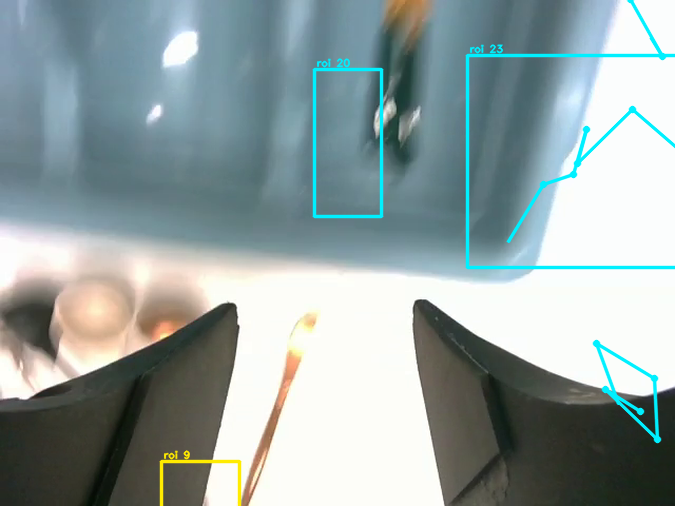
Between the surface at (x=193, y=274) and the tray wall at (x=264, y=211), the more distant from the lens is the surface at (x=193, y=274).
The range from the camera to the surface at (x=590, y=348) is 12.6 in.
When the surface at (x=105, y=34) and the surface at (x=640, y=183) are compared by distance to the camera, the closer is the surface at (x=105, y=34).
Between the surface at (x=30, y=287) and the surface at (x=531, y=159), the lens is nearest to the surface at (x=531, y=159).
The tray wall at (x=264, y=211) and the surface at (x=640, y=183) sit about 10.1 in from each other.
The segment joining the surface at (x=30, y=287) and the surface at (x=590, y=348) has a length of 16.5 in.
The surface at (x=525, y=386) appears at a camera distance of 2.8 in.
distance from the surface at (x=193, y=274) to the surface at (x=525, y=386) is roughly 10.3 in
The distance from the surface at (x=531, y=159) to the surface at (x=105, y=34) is 9.0 in.
